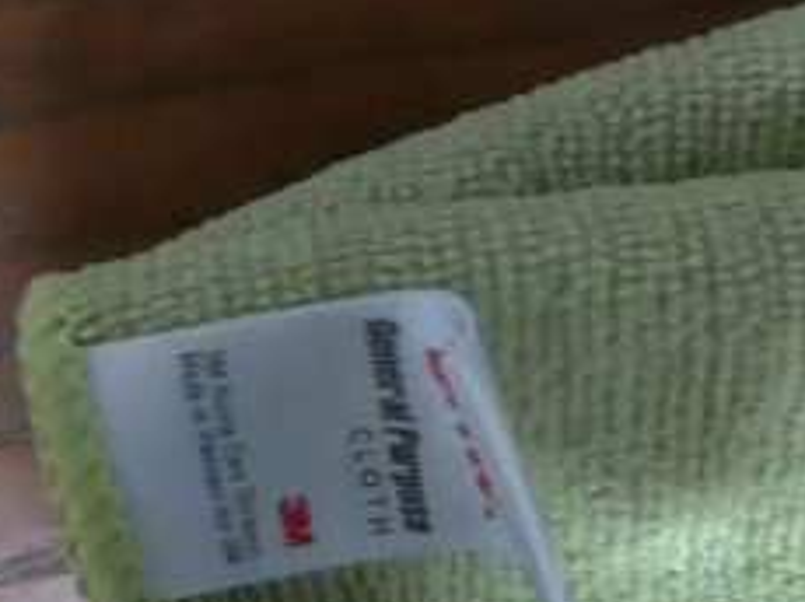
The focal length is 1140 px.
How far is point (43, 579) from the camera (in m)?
0.120
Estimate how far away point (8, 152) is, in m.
0.113
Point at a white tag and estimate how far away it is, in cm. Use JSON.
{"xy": [309, 421], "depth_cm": 7.6}
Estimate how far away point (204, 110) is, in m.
0.112
